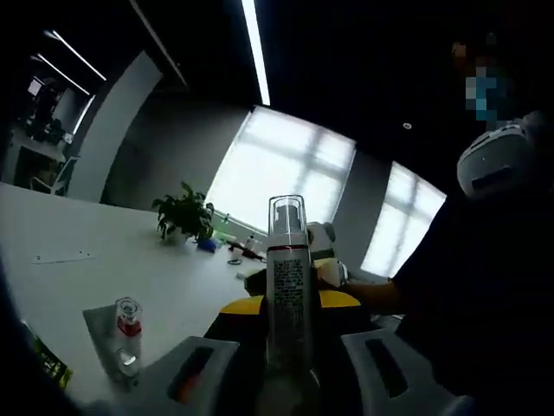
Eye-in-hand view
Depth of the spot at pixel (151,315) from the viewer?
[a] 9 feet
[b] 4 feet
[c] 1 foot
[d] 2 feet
[c] 1 foot
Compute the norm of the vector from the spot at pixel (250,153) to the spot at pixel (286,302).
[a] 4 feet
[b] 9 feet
[b] 9 feet
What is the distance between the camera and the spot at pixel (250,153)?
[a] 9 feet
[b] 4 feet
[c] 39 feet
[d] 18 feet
[a] 9 feet
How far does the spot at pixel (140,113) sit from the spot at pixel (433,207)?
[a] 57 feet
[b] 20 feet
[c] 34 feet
[b] 20 feet
